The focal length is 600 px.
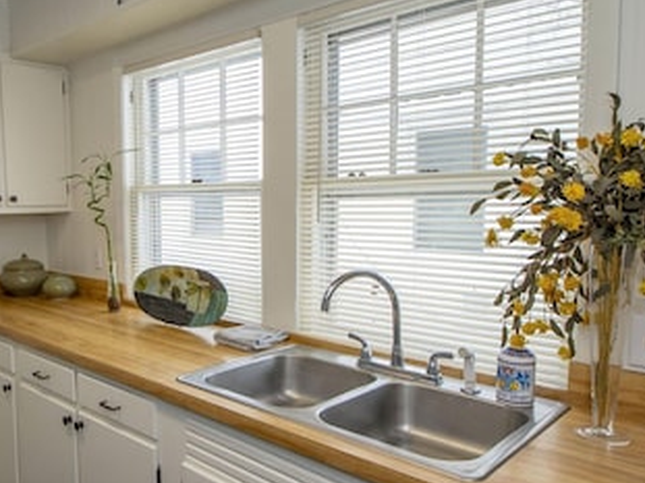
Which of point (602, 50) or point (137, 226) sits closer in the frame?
point (602, 50)

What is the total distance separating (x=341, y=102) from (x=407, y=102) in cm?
24

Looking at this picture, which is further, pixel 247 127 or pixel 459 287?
pixel 247 127

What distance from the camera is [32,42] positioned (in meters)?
2.71

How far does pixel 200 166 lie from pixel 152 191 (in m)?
0.36

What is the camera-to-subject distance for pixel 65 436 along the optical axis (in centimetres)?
203

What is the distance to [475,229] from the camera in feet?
6.11

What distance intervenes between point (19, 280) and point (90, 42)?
1.25m

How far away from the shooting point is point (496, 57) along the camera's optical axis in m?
1.82

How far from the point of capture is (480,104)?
1844 mm

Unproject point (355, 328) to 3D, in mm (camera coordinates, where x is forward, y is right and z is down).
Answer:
(2107, 97, 301)

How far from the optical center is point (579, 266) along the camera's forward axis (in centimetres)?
159

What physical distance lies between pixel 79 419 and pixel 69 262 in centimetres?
141

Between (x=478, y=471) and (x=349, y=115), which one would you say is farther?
(x=349, y=115)

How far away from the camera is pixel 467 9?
186 cm

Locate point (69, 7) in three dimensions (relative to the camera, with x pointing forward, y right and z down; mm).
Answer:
(2488, -1100, -1021)

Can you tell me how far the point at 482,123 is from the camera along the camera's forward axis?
72.6 inches

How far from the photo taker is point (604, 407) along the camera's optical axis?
58.1 inches

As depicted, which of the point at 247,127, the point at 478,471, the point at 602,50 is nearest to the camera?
the point at 478,471

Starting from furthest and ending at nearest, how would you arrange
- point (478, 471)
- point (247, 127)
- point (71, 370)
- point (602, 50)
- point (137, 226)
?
1. point (137, 226)
2. point (247, 127)
3. point (71, 370)
4. point (602, 50)
5. point (478, 471)

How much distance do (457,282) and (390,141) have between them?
49cm

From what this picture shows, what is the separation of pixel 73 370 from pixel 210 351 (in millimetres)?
493

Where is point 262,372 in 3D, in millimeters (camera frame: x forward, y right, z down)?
(1972, -206, 434)
